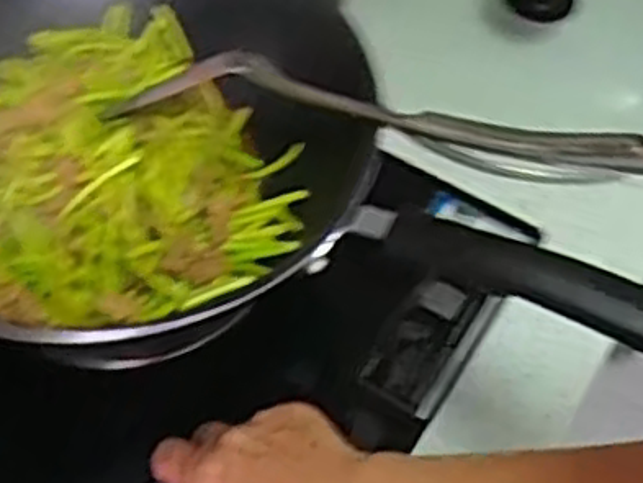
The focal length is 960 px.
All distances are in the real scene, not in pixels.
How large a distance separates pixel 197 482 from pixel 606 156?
0.850 ft

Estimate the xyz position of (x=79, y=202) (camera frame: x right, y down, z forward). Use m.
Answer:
(-0.143, -0.023, 0.558)

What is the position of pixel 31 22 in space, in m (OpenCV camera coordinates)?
(-0.206, -0.156, 0.663)

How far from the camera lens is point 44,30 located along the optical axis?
0.66m

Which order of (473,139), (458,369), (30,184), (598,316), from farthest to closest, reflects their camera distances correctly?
1. (458,369)
2. (30,184)
3. (473,139)
4. (598,316)

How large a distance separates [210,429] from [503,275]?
0.580ft

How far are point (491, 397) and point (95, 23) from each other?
0.37m

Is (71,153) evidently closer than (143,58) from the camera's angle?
Yes

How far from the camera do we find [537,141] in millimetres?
507

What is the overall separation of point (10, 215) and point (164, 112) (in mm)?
119

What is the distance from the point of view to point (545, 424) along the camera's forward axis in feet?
2.07

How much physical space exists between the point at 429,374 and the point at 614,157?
8.05 inches

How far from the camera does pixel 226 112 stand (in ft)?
2.16

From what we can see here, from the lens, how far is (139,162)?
22.61 inches

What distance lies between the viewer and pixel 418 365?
632 mm

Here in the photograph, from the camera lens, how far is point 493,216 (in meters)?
0.71

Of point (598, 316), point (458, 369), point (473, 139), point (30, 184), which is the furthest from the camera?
point (458, 369)

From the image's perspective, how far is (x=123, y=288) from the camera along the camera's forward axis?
53.3 cm

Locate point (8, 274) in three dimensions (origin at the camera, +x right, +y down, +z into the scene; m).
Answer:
(-0.180, 0.019, 0.540)

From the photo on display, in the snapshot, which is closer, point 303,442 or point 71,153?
point 303,442

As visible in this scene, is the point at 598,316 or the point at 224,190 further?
the point at 224,190

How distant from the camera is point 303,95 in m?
0.57

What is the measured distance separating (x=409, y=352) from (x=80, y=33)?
309 millimetres
